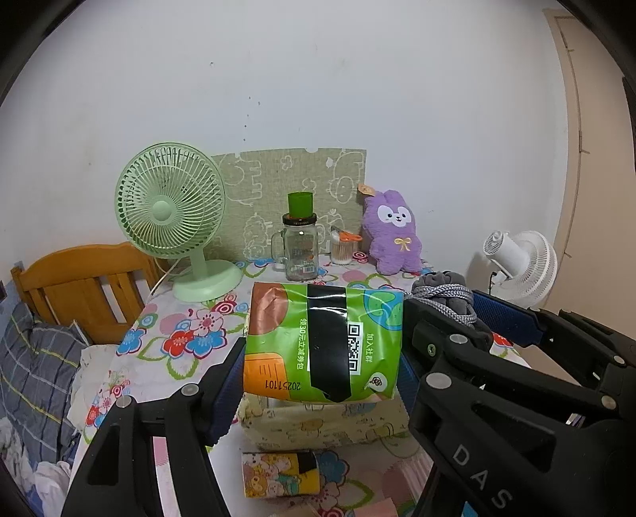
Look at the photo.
From the camera's point of view, which is nearer: the yellow fabric box at (x=318, y=426) or the green tissue pack at (x=318, y=341)?
a) the yellow fabric box
b) the green tissue pack
=> b) the green tissue pack
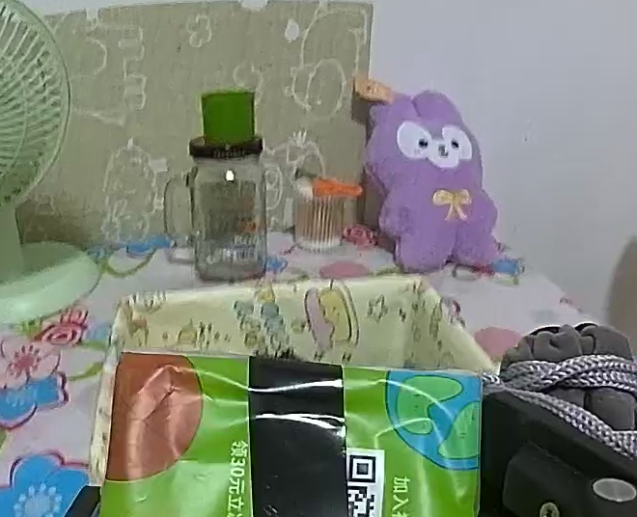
From the camera's point of view, which is nearer: the surface at (x=86, y=61) or the surface at (x=582, y=368)?
a) the surface at (x=86, y=61)
b) the surface at (x=582, y=368)
=> b) the surface at (x=582, y=368)
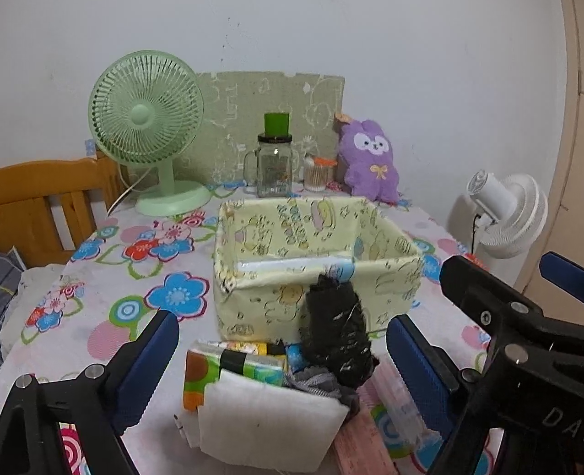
From the camera's point of view, which is nearer: the surface at (x=117, y=377) or the surface at (x=53, y=205)?
a) the surface at (x=117, y=377)
b) the surface at (x=53, y=205)
=> a) the surface at (x=117, y=377)
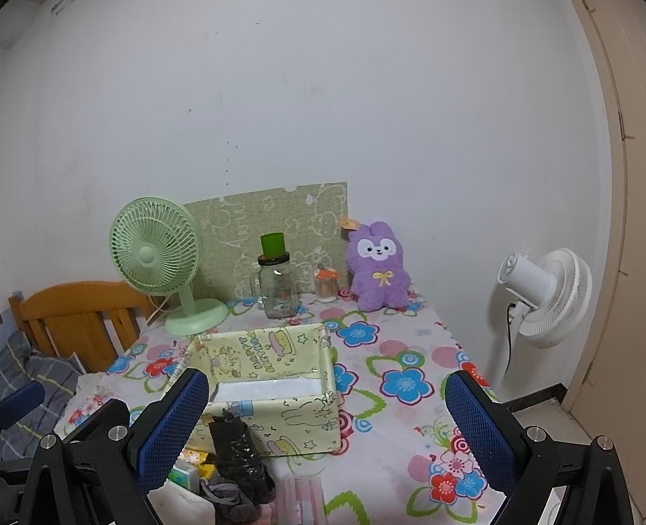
From the camera's point of view, which is nearer: the box at (x=291, y=418) or the purple plush at (x=377, y=269)?
a) the box
b) the purple plush
=> a) the box
